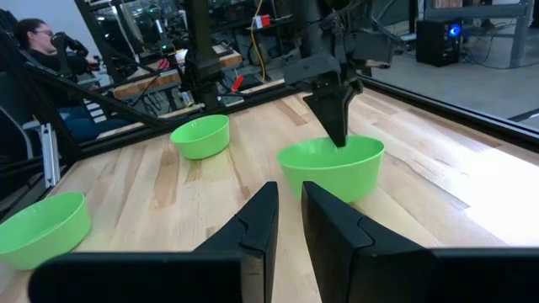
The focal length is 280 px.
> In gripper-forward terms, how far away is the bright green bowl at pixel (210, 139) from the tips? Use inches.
About 14.8 inches
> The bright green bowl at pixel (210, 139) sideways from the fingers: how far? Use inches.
4.6 inches left
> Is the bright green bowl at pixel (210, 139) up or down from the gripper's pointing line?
Down
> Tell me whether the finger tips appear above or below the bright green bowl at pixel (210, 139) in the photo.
Below
